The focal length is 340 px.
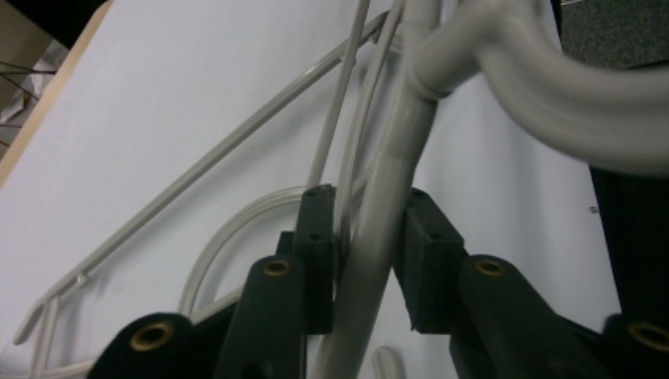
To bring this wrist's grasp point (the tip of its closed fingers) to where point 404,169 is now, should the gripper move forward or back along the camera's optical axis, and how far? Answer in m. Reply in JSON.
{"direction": "back", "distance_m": 0.028}

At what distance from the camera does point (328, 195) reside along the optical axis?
0.106 metres

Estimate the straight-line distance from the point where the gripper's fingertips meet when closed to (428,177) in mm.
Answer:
87

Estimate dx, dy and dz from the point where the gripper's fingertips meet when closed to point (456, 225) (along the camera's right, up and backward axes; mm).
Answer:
(51, -10, -58)

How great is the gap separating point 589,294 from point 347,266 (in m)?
0.116

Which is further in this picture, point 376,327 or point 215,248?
point 215,248

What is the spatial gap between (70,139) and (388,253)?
0.384 m

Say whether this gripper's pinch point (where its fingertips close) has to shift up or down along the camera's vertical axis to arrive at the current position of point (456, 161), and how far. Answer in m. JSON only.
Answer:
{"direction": "up", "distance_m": 0.023}

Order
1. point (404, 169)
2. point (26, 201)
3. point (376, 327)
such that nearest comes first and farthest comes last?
1. point (404, 169)
2. point (376, 327)
3. point (26, 201)

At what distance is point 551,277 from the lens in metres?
0.147

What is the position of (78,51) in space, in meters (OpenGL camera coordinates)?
(-0.364, 0.196, -0.480)

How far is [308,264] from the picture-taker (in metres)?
0.077

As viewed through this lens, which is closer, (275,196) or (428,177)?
(428,177)

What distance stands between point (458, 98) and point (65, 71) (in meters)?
0.518

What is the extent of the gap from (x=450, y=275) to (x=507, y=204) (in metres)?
0.109

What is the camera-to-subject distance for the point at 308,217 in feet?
0.293

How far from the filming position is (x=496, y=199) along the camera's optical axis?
17.0 cm

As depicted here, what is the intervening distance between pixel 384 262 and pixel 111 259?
0.784ft

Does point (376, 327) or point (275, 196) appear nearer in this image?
point (376, 327)

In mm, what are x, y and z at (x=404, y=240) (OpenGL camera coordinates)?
(18, -13, -88)

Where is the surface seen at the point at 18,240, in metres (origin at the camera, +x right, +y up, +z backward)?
(-0.276, -0.045, -0.296)

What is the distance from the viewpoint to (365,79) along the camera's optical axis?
228 mm

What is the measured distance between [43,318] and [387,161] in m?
0.281

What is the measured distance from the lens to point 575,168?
163mm

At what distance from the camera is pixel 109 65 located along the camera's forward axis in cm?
38.5

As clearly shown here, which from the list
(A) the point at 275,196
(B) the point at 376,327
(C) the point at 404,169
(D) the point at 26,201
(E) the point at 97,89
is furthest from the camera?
(E) the point at 97,89

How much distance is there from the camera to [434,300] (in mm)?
76
